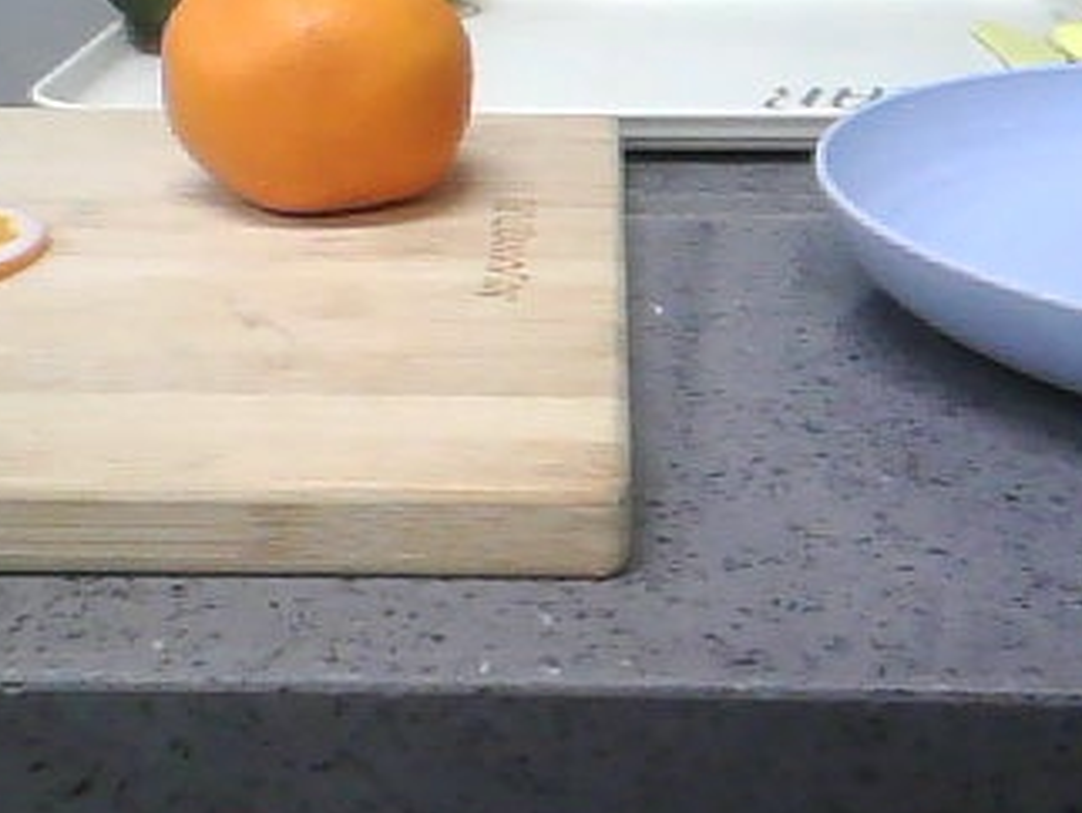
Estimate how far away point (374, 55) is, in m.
0.370
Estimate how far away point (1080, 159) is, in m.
0.464
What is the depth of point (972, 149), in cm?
45.4
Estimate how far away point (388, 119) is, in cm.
37.4
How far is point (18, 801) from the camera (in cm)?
25.5
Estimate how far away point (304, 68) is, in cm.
36.7
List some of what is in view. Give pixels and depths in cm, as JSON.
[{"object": "orange mandarin fruit", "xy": [287, 82], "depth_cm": 36.7}]
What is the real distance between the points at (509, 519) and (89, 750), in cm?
7.3
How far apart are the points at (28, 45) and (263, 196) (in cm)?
55.9
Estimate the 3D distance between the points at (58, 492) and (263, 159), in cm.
12.9
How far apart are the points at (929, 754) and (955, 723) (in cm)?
0.6
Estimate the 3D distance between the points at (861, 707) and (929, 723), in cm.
1.0
